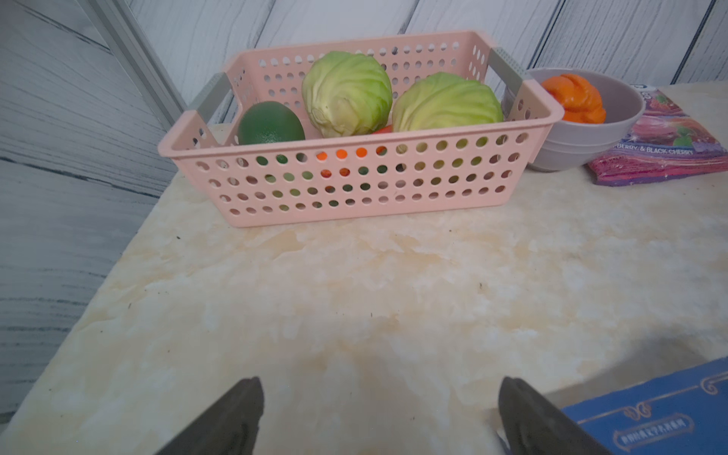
Query: Relative to where the hand is now, is the pink basket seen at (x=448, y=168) left or right?
Result: right
Query: In the image from the wrist camera, what shift lines the gripper up on the grey bowl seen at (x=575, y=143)?
Result: right 18.1cm, then up 5.2cm
Query: Determine if the end effector, advanced 40cm along its pointing direction, would still be short of the grey bowl.
Result: no
Query: The pink basket: does the gripper go up or down in its camera picture to point straight at it?
Result: up
